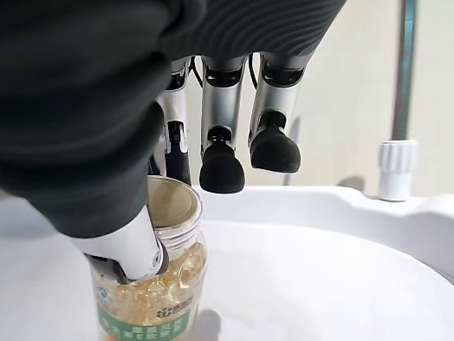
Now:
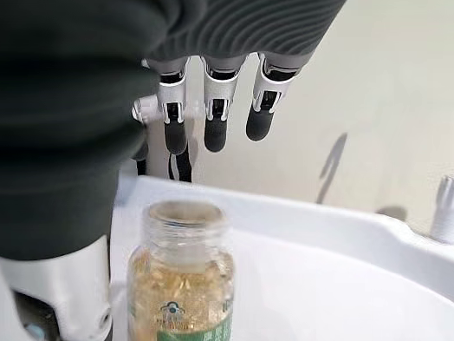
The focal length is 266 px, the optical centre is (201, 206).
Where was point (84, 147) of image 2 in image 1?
on the gripper
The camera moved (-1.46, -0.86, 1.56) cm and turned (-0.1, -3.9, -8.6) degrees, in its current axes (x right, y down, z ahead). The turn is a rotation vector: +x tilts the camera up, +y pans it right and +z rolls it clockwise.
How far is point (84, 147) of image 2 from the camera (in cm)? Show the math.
In image 1: it moves with the camera, so can't triangulate
Depth by eye ≈ 4.5 cm
